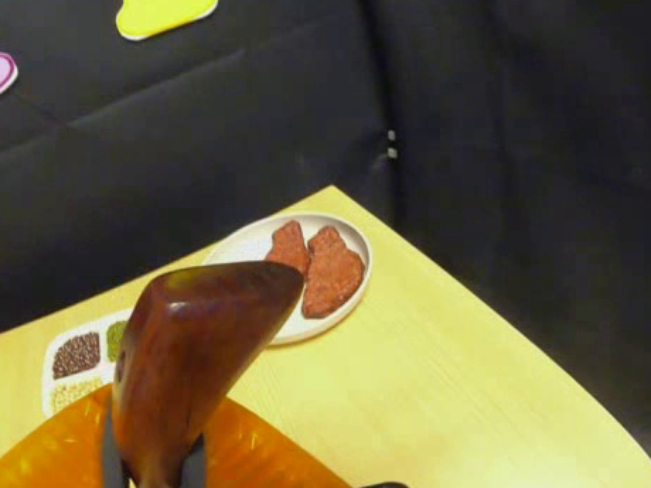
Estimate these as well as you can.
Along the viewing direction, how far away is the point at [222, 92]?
64.2 cm.

